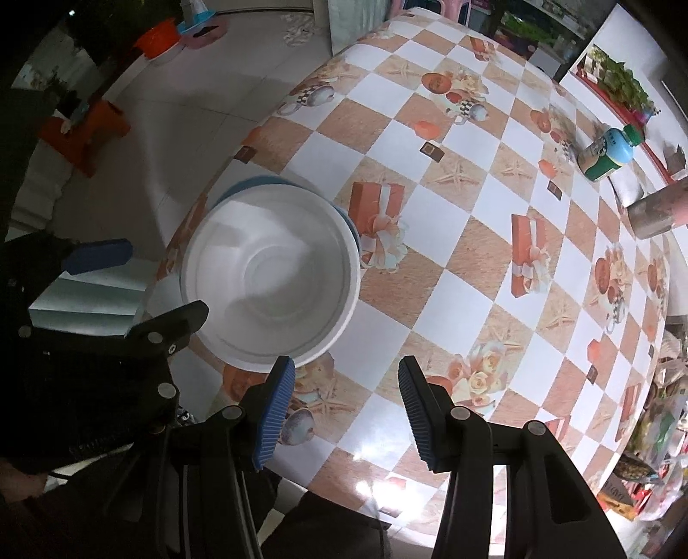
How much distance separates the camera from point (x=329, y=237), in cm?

Close to 18.5 centimetres.

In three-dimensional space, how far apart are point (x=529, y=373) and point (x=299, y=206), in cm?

I'd say 27.6 centimetres.

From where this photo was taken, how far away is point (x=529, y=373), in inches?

Depth: 8.9 inches.

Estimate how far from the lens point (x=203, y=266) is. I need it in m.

It's about 0.182 metres away.

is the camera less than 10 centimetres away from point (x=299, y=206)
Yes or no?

no

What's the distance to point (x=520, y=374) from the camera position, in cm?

Point (x=520, y=374) sits about 22.5 centimetres away.

